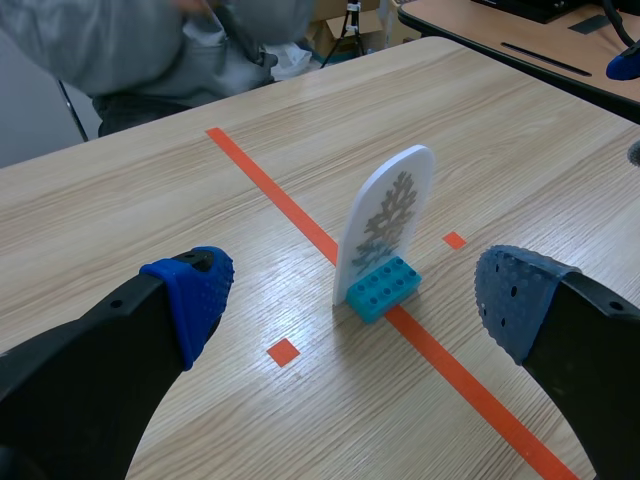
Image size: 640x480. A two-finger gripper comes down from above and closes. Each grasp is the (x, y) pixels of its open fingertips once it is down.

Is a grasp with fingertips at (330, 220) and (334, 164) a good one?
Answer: No

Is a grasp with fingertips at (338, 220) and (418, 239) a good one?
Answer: No

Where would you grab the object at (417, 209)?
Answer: [[352, 187], [432, 195]]

